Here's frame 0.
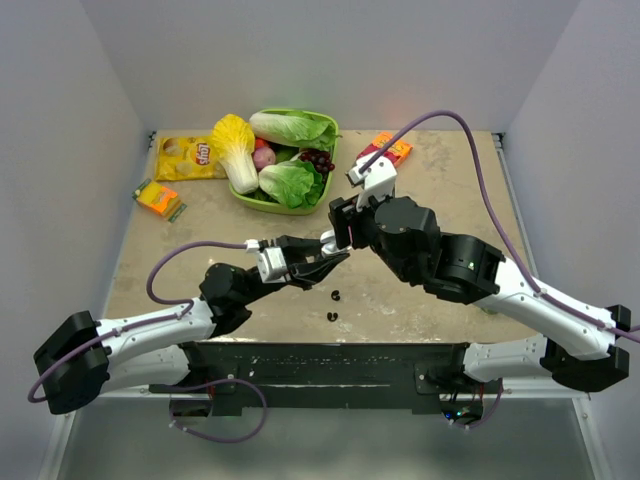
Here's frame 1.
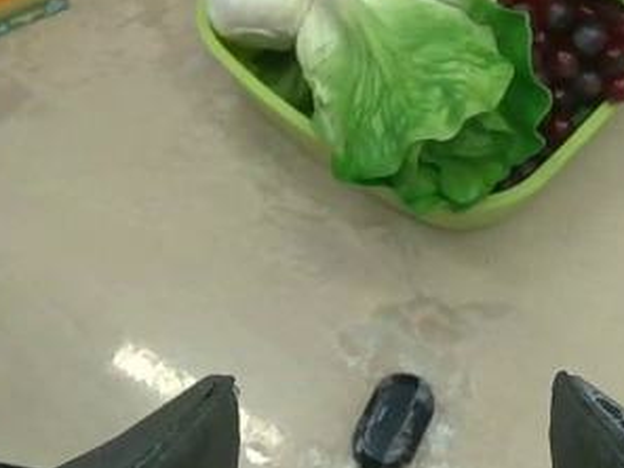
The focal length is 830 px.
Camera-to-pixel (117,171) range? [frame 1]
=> 616 mm
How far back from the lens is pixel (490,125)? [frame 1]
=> 439 mm
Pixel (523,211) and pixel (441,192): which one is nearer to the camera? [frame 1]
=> Pixel (441,192)
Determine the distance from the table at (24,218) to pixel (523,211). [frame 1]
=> 350 mm
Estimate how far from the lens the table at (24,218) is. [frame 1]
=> 604 mm
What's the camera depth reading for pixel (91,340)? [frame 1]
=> 556 mm
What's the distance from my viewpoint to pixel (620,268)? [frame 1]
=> 550 mm
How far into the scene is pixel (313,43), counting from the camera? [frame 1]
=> 508 mm
